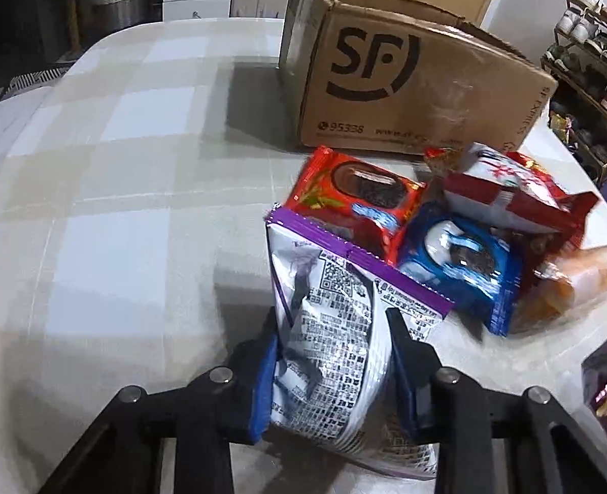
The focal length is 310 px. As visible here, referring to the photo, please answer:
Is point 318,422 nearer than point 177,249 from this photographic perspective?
Yes

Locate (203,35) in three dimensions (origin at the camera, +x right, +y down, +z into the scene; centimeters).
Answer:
(-16.8, -32.5, 39.0)

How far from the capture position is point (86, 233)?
185mm

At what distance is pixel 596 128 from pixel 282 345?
7.251 ft

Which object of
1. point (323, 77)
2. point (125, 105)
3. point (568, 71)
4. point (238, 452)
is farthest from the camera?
point (568, 71)

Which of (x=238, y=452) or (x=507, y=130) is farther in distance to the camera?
(x=507, y=130)

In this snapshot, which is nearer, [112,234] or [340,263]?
[340,263]

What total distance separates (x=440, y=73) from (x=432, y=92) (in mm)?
17

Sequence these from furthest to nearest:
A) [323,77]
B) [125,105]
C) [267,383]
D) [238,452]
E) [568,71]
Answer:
[568,71] > [125,105] > [323,77] > [238,452] > [267,383]

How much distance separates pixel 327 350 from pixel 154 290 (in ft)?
0.417

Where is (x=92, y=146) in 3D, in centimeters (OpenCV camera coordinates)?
(-20.1, -8.9, 23.2)

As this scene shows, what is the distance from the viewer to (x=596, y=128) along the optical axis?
116.4 cm

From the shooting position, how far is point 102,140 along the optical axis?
0.238m

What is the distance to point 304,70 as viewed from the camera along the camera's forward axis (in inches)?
7.62

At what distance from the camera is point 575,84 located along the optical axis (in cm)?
115.6

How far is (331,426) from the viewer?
0.085 metres

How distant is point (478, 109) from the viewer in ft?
0.698

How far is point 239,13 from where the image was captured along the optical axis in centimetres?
147.6

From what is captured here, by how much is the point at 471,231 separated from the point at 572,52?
2298mm

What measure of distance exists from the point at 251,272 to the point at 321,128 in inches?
4.68

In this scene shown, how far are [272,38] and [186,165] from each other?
1.021ft

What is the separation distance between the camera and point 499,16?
1.934 m

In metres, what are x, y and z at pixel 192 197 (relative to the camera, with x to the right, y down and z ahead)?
(-0.081, -0.035, 0.215)
